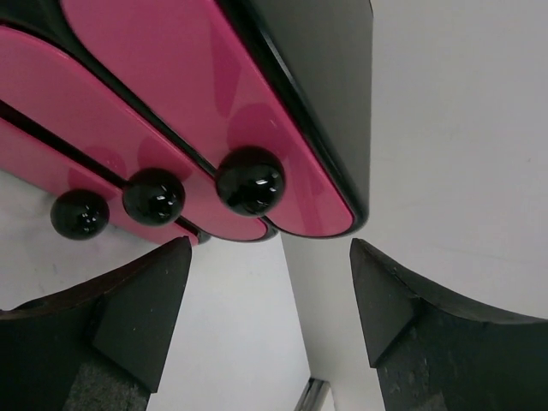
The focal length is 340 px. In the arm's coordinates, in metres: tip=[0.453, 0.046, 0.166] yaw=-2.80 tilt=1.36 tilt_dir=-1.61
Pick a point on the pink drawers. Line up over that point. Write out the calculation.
Pink drawers: pixel (172, 86)
Spot straight below the gripper: (75, 261)
Offset right in the image ≈ -0.057 m (measured in the arm's xy plane; from this camera angle, the point appears right of the landing spot)
Offset up in the image ≈ 0.050 m
Image right, in the arm's axes = (cos(yaw), sin(yaw)) = (cos(-2.80), sin(-2.80)) = (-0.942, -0.335)
Image up, in the arm's axes = (-sin(yaw), cos(yaw)) = (0.335, -0.942)
Move = offset right × image right + offset up × image up = -0.057 × (-0.942, -0.335) + 0.050 × (0.335, -0.942) = (0.070, -0.028) m
Target = tip + move = (0.453, 0.046) + (0.070, -0.028) = (0.523, 0.018) m
Length of the move = √(0.070² + (-0.028)²) = 0.075 m
Already lined up (within 0.02 m)? 0.075 ≥ 0.02, so no
